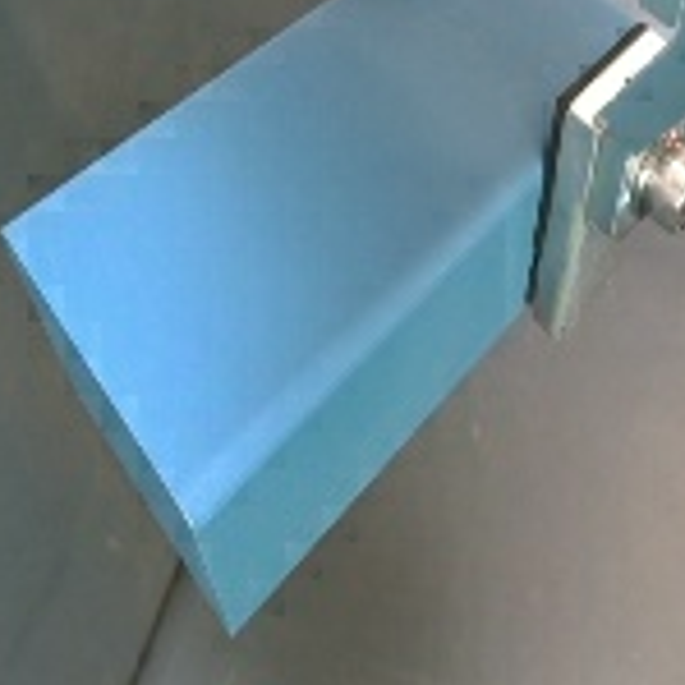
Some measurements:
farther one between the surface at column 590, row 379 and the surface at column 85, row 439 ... surface at column 590, row 379
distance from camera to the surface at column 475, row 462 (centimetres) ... 28
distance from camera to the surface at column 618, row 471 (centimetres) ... 27
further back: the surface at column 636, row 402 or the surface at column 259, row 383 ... surface at column 636, row 402
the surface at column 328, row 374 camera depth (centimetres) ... 11
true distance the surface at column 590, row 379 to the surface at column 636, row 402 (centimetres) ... 2
